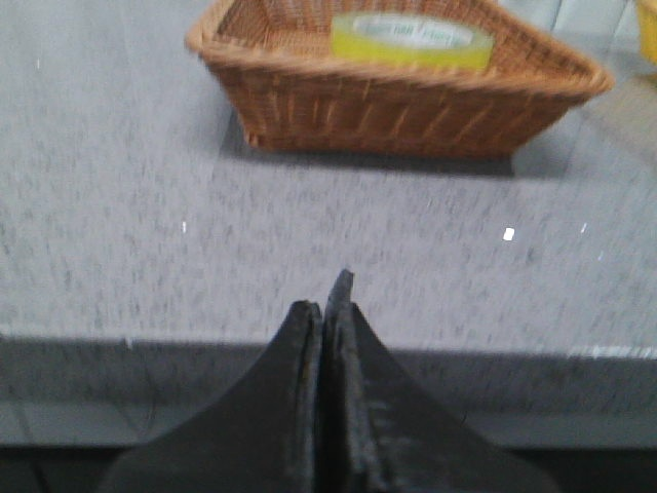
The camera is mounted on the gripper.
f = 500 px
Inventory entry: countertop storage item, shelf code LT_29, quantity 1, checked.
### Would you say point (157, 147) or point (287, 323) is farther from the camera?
point (157, 147)

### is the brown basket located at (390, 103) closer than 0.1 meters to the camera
Nope.

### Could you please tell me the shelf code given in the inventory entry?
The shelf code is LT_29.

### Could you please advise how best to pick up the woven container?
Grip it gently by the rim.

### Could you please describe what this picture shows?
A dark gripper points towards a speckled grey countertop, where a brown basket holds a yellow-green and whitish item, with part of something yellow at the top right.

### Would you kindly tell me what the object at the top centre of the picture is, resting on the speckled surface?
It is a brown woven basket.

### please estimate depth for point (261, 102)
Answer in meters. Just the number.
0.28

